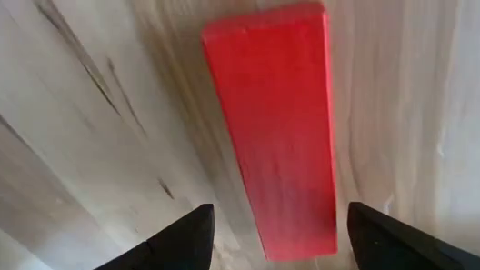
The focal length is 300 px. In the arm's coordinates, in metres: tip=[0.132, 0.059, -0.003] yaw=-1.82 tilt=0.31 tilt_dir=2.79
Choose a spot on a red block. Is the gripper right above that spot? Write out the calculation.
Red block: at (265, 46)
Where the gripper would land: (284, 214)
Gap right in the picture ≈ -0.008 m
Gap up in the picture ≈ 0.061 m
Picture right, in the arm's axes = (cos(yaw), sin(yaw)) = (cos(-1.82), sin(-1.82)) = (-0.247, -0.969)
Picture up, in the arm's axes = (-sin(yaw), cos(yaw)) = (0.969, -0.247)
Move = gap right * picture right + gap up * picture up = -0.008 * (-0.247, -0.969) + 0.061 * (0.969, -0.247) = (0.061, -0.007) m
Target = tip + move = (0.132, 0.059) + (0.061, -0.007) = (0.193, 0.052) m
Distance to move = sqrt(0.061^2 + (-0.007)^2) = 0.061 m
Lined up (within 0.02 m)? 0.061 >= 0.02, so no
